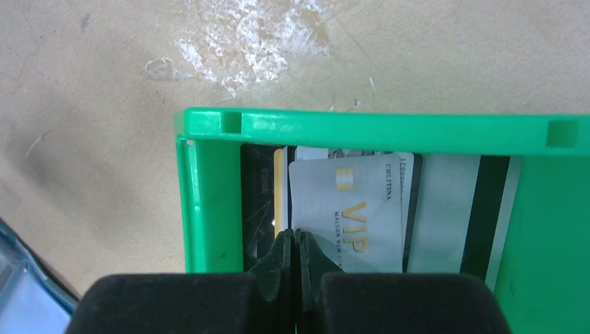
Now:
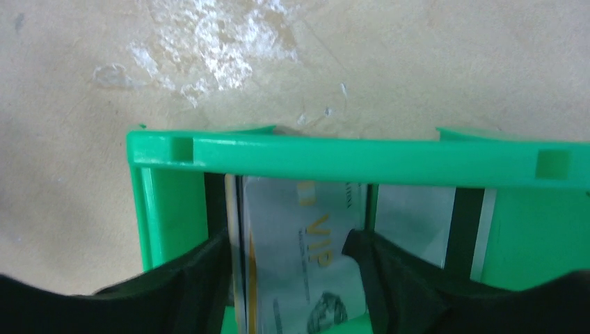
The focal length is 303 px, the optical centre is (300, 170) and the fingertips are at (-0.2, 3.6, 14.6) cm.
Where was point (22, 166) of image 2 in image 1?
[79, 149]
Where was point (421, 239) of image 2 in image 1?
[447, 224]
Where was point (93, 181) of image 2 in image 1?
[139, 163]
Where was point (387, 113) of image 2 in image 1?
[413, 106]
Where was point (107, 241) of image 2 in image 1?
[148, 219]
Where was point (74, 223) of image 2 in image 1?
[120, 201]
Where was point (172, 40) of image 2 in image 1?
[216, 36]
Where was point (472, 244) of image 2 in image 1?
[491, 234]
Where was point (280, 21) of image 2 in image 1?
[314, 19]
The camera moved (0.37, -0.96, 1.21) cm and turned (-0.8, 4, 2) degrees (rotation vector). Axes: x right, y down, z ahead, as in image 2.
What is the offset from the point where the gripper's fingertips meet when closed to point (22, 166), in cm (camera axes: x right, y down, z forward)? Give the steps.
In image 1: (79, 149)
Lens distortion: small
Without the rotation = (79, 149) rotated by (0.8, -4, -2) degrees = (44, 152)
Parallax in x = 44 - 22 = 22 px
Pixels from centre = 44 - 300 = -256 px
Depth = (focal length * move right - pixels from centre * move ahead) / parallax = (303 * 0.37 - (-256) * 1.21) / 22 = (112.11 - (-309.76)) / 22 = 421.87 / 22 = 19.2 cm
Right of the camera ≈ -17.9 cm
Down from the camera ≈ -0.2 cm
From the fingertips = (right, down, depth) - fingertips = (-17.9, -0.2, 19.2) - (-0.2, 3.6, 14.6) = (-17.7, -3.8, 4.6) cm
Between the fingers? no
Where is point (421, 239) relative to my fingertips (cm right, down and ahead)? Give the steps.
In image 1: (447, 224)
Lens distortion: small
Without the rotation = (447, 224) rotated by (0.8, -4, -2) degrees = (423, 213)
Parallax in y = 213 - 239 = -26 px
Pixels from centre = 213 - 170 = 43 px
Depth = (focal length * move down - pixels from centre * move ahead) / parallax = (303 * (-0.96) - 43 * 1.21) / (-26) = (-290.88 - 52.03) / (-26) = -342.91 / (-26) = 13.2 cm
Right of the camera = (x - centre x) * depth / focal length = (421 - 300) * 13.2 / 303 = 5.3 cm
Down from the camera = (y - centre y) * depth / focal length = (239 - 170) * 13.2 / 303 = 3.0 cm
From the fingertips = (right, down, depth) - fingertips = (5.3, 3.0, 13.2) - (-0.2, 3.6, 14.6) = (5.5, -0.6, -1.4) cm
Between the fingers? no
